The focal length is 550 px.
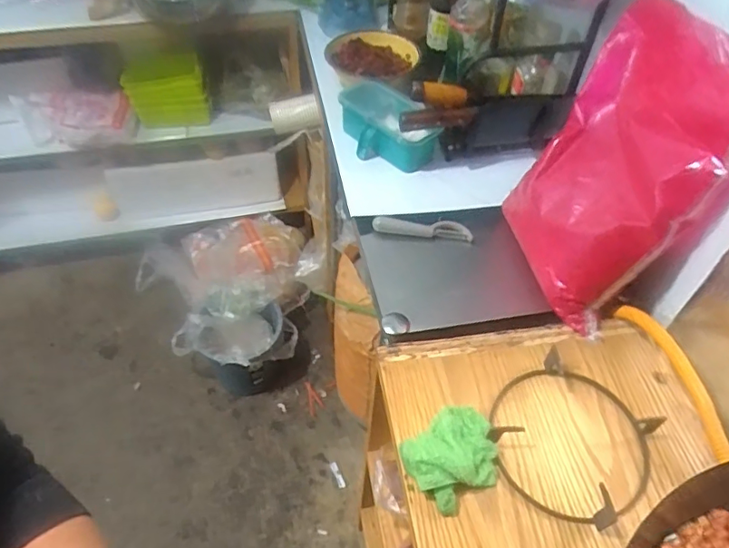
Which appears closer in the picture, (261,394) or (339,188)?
(339,188)

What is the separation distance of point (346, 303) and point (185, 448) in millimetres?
705

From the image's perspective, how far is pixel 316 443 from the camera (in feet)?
4.89

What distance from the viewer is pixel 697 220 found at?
2.136ft

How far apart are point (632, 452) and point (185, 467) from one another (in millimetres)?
1154

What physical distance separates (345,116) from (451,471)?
668 millimetres

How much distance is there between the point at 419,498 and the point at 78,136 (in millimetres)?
1289

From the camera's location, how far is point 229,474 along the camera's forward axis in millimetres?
1441

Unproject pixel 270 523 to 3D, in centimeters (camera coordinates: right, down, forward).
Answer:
(-23.4, 62.4, 136.2)

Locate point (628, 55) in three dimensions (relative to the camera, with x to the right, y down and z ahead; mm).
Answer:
(349, -288, 721)

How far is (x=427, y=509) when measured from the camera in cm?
60.2

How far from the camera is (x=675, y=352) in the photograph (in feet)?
2.30

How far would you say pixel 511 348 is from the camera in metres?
0.74

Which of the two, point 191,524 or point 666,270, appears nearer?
point 666,270

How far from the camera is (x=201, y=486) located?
4.624 feet

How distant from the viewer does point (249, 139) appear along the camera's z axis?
151.2 cm

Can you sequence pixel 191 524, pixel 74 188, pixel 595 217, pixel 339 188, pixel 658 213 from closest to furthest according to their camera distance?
pixel 658 213
pixel 595 217
pixel 339 188
pixel 191 524
pixel 74 188

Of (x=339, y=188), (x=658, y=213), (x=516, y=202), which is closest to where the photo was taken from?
(x=658, y=213)

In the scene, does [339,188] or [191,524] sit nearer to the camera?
[339,188]

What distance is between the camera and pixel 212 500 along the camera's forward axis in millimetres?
1391

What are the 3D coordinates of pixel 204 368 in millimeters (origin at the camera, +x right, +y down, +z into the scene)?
(-460, 272, 1568)

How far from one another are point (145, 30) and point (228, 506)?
1.14m

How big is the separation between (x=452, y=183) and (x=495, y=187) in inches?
3.53
